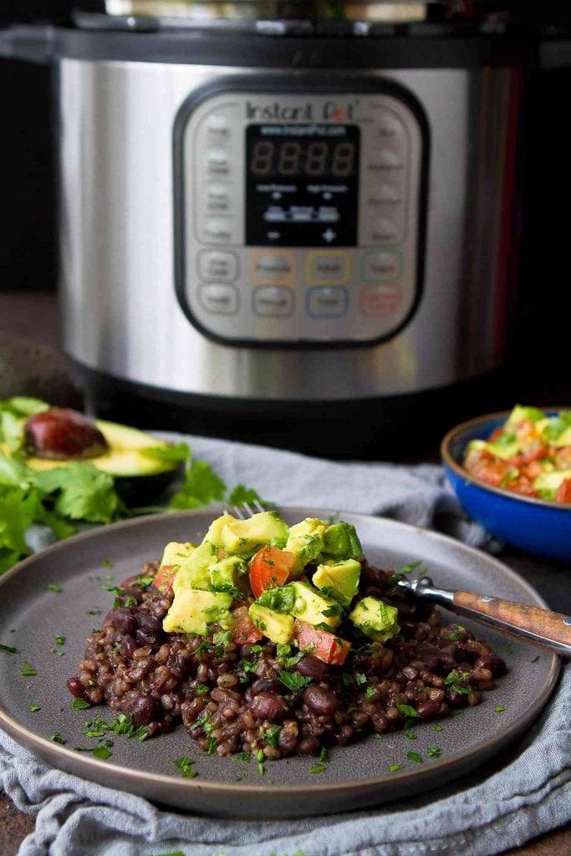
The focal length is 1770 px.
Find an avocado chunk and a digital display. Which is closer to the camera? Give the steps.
Avocado chunk: pixel (253, 533), depth ≈ 77.6 cm
Digital display: pixel (301, 185), depth ≈ 99.9 cm
Comparison: 77.6 < 99.9
Answer: avocado chunk
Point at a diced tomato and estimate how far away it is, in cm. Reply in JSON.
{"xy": [321, 643], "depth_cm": 74.3}
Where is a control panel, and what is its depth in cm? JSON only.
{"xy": [298, 216], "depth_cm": 100.3}
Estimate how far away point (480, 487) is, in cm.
91.2
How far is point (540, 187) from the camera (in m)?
1.33
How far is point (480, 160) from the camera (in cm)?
103.2
